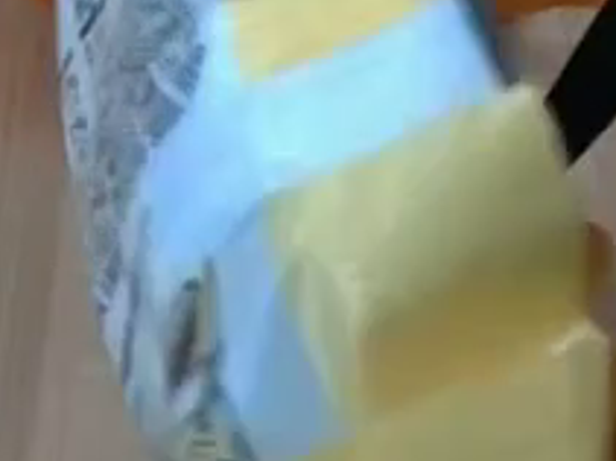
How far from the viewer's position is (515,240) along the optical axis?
63mm

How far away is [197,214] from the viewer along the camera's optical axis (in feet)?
0.25

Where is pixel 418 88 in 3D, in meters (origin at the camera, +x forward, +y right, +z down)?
(0.067, 0.008, -0.010)

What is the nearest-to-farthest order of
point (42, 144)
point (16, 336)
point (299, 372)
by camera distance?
point (299, 372) → point (16, 336) → point (42, 144)

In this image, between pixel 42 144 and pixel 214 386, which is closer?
pixel 214 386

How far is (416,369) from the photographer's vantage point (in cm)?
6.3

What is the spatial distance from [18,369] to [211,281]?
9.1cm

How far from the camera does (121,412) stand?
15.3 centimetres

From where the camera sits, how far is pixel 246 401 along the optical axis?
7.0cm

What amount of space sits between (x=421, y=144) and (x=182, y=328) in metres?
0.03

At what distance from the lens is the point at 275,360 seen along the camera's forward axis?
6.8cm

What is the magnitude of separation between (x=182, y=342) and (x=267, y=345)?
11 mm

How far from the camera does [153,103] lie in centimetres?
8.3

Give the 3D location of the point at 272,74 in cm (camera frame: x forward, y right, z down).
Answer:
(7.2, -0.2, -1.1)

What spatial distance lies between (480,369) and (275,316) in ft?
0.05

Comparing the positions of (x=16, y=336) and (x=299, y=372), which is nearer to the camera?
(x=299, y=372)

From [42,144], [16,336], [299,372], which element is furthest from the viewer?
[42,144]

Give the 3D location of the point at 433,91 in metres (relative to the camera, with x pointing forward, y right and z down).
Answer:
(0.067, 0.009, -0.010)

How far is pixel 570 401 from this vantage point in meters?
0.06

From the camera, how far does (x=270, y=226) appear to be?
6.9cm

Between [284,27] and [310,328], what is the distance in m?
0.02

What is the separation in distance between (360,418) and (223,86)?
0.03 meters

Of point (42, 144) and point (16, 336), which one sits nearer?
point (16, 336)
